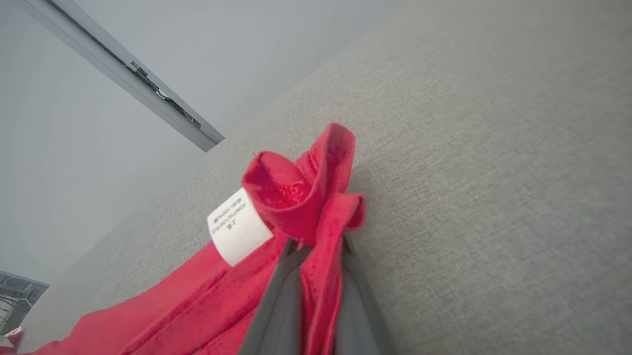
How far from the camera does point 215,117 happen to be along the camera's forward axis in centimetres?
63.2

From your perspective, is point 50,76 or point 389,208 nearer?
point 389,208

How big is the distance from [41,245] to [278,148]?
3.544ft

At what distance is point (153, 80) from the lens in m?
0.54

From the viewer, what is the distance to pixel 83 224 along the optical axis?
2.492 feet

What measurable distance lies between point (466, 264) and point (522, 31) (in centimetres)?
17.6

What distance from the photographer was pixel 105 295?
0.843 ft

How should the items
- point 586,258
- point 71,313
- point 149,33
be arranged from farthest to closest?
point 149,33 → point 71,313 → point 586,258

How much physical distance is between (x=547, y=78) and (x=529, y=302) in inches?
5.06

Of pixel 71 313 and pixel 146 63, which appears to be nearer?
pixel 71 313

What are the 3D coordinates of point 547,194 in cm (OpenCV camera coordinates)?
(10.4, 0.8, 10.5)

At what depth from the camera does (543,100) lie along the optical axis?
13.0 centimetres

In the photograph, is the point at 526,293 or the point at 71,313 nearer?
the point at 526,293

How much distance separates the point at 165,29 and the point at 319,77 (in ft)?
1.32

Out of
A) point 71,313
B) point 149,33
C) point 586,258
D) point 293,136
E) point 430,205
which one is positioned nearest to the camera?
point 586,258

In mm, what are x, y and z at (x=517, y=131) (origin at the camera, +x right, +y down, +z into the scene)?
(109, -24, 129)

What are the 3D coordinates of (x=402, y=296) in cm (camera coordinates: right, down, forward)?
(4.0, 5.5, 11.2)

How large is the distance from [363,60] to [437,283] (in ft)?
0.76

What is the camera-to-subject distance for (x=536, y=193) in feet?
0.35

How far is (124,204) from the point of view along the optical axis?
2.433 ft

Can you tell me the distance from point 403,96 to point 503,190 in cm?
10.5

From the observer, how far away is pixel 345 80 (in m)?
0.26

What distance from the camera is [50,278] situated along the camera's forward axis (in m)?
0.90
